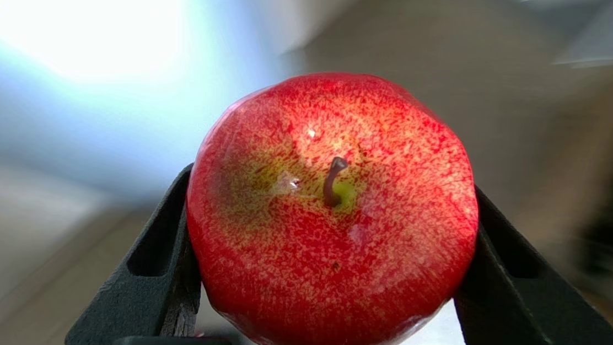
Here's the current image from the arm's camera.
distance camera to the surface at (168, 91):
77.3 centimeters
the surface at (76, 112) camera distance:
64.4 centimeters
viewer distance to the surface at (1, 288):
96.9 centimeters
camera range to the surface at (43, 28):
50.9 centimeters
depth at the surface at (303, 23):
109.3 centimeters
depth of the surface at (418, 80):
114.7 centimeters
